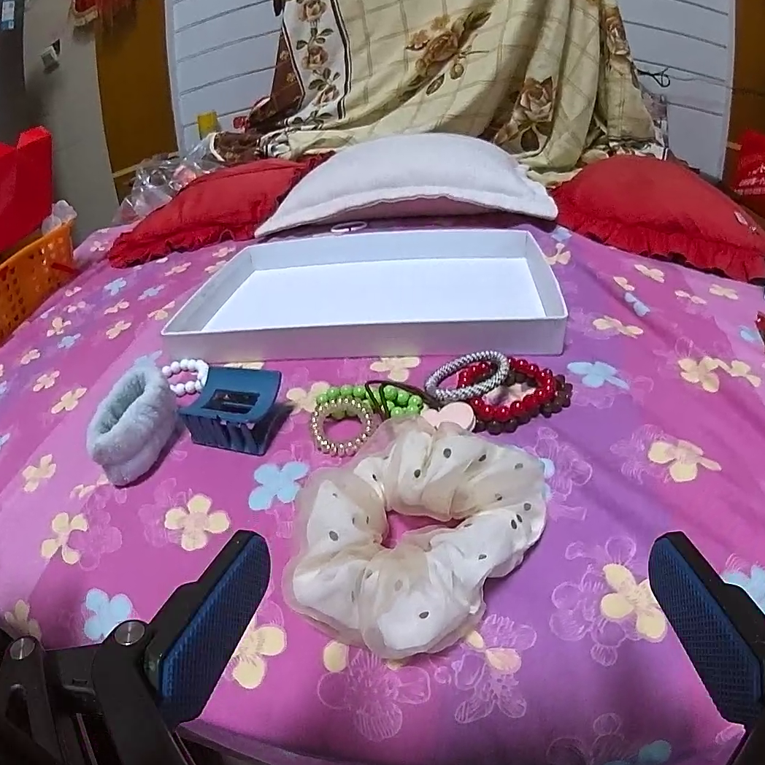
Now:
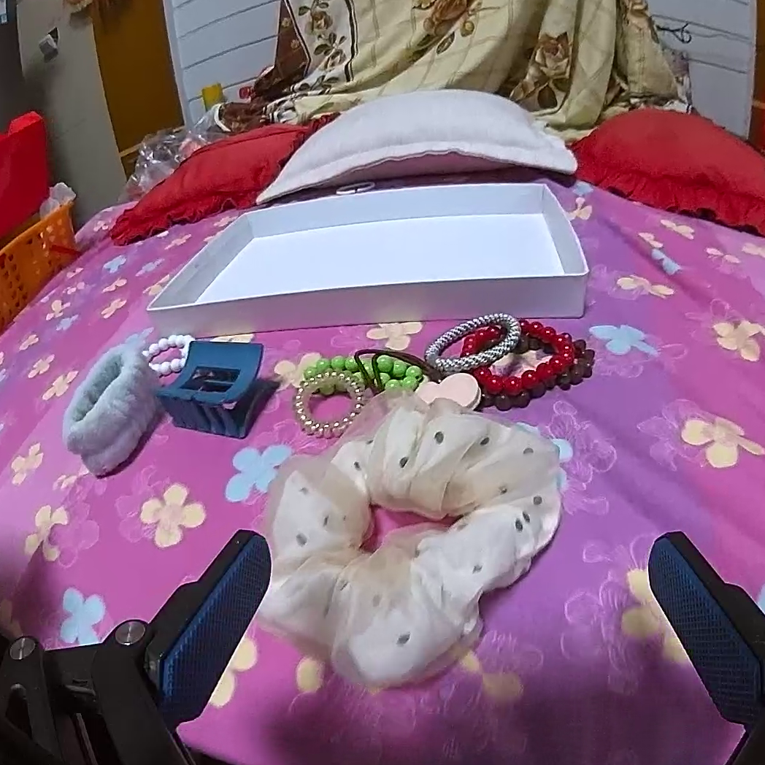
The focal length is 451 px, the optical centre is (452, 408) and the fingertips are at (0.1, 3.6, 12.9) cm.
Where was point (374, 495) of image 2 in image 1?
[389, 502]
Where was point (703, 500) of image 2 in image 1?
[667, 508]
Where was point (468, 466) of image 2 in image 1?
[470, 477]
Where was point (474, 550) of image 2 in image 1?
[479, 543]
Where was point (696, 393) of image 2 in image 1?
[661, 420]
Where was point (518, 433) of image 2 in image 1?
[510, 452]
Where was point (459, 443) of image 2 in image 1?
[463, 459]
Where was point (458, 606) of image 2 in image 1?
[466, 589]
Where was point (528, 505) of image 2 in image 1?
[520, 510]
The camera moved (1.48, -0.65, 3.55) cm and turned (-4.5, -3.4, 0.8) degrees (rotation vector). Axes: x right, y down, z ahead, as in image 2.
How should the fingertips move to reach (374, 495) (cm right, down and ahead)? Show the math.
Match in image 1: (389, 502)
Lens distortion: small
Without the rotation = (389, 502) rotated by (4.5, 3.4, -0.8) degrees = (418, 466)
Shift in x = 418 − 374 = 44 px
Pixels from centre = 418 − 452 = -34 px
Depth = (focal length × move right − pixels from centre × move ahead) / shift = (451 × 1.48 − (-34) × 3.55) / 44 = (667.48 − (-120.7)) / 44 = 788.18 / 44 = 17.9 cm
Right of the camera = (x − centre x) × depth / focal length = (374 − 452) × 17.9 / 451 = -3.1 cm
Down from the camera = (y − centre y) × depth / focal length = (495 − 408) × 17.9 / 451 = 3.5 cm
From the fingertips = (right, down, depth) − fingertips = (-3.1, 3.5, 17.9) − (0.1, 3.6, 12.9) = (-3.2, -0.1, 5.0) cm
Is that point where the fingertips would close? no
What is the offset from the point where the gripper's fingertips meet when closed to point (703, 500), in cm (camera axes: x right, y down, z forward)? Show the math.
Match in image 1: (667, 508)
Lens distortion: noticeable, but triangulation still works here
Without the rotation = (667, 508) rotated by (4.5, 3.4, -0.8) degrees = (699, 471)
Shift in y = 471 − 500 = -29 px
Pixels from centre = 471 − 408 = 63 px
Depth = (focal length × move down − pixels from centre × move ahead) / shift = (451 × (-0.65) − 63 × 3.55) / (-29) = (-293.15 − 223.65) / (-29) = -516.8 / (-29) = 17.8 cm
Right of the camera ≈ 11.3 cm
Down from the camera ≈ 4.2 cm
From the fingertips = (right, down, depth) − fingertips = (11.3, 4.2, 17.8) − (0.1, 3.6, 12.9) = (11.2, 0.6, 4.9) cm
Is that point where the fingertips would close? no
